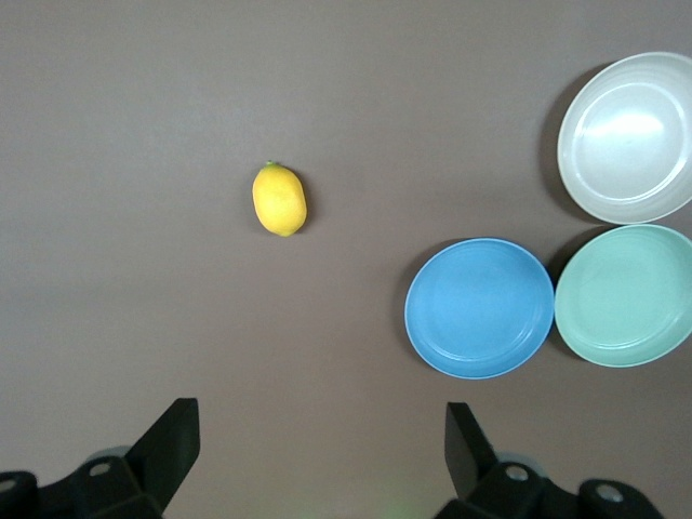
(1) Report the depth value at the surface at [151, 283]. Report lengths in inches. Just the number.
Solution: 22.8
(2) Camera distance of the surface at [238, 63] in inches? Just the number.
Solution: 20.0
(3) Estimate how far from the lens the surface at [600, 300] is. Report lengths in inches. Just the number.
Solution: 22.2
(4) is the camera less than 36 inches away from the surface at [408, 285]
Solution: Yep
